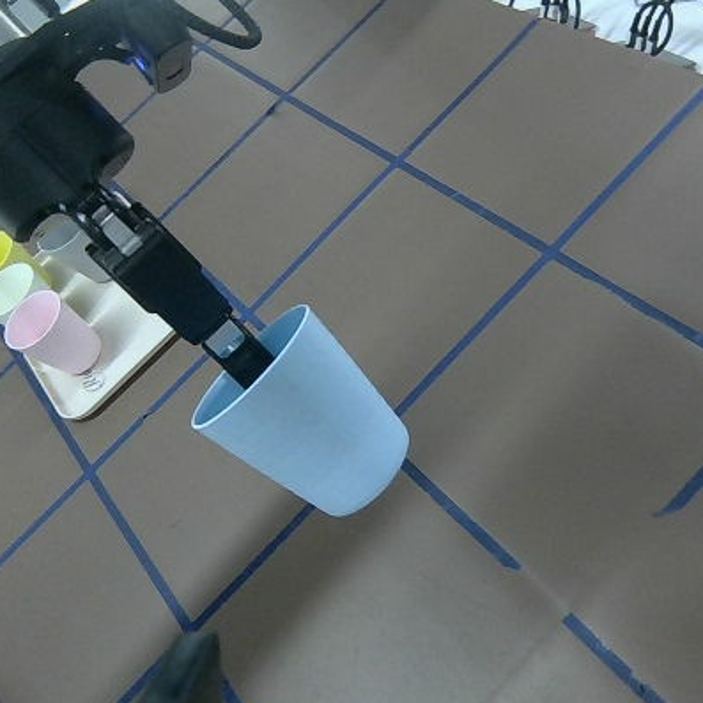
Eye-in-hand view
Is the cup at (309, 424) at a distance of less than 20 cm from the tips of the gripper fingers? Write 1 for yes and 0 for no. 0
